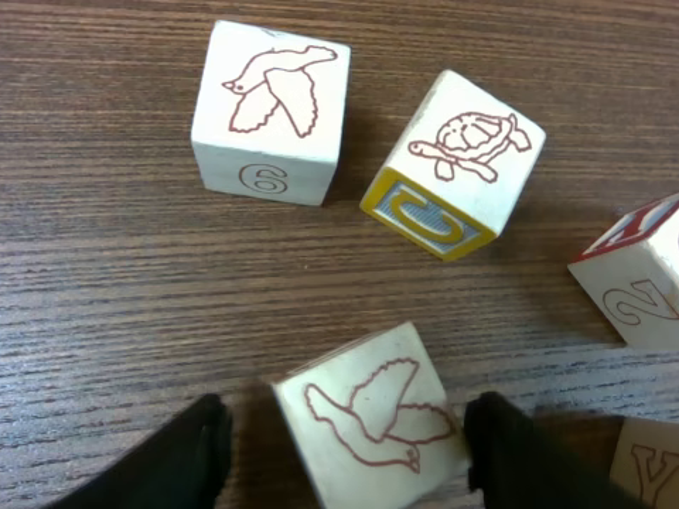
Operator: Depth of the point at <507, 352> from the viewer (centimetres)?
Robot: approximately 12.5 centimetres
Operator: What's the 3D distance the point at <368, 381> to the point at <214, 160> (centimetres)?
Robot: approximately 5.8 centimetres
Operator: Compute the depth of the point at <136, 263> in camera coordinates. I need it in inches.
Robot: approximately 4.5 inches
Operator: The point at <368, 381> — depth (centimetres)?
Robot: approximately 8.5 centimetres
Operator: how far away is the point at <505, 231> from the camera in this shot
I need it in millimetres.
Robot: approximately 134 millimetres
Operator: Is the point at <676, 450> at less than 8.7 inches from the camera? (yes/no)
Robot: yes
